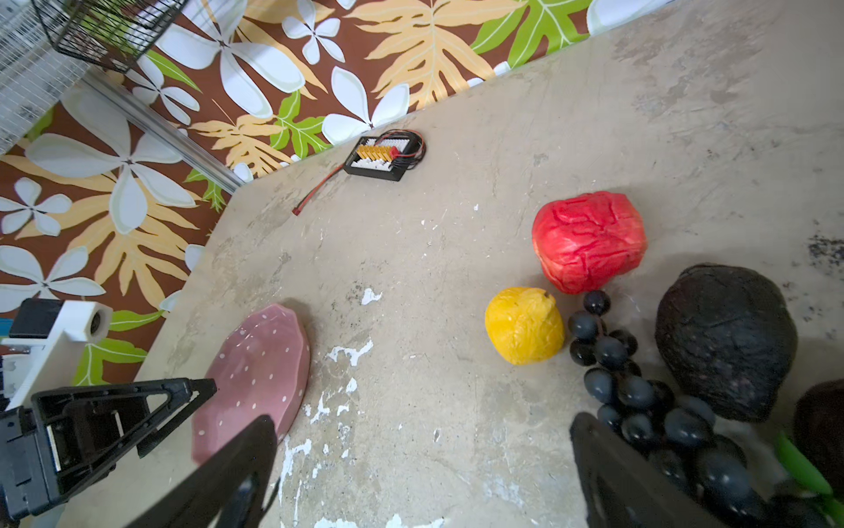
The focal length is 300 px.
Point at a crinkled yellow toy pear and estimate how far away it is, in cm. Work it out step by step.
Location: (523, 314)
Edge pixels: (489, 336), (559, 313)
Span in pixels = sqrt((559 - 489)^2 + (336 - 313)^2) = 74 px
Physical span: about 5.2 cm
Distance from the camera = focal length * physical span / span in pixels = 300 * 5.2 / 74 = 21.1 cm
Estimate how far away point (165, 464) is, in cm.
41.8
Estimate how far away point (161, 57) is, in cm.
55.5
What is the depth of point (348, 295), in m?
0.386
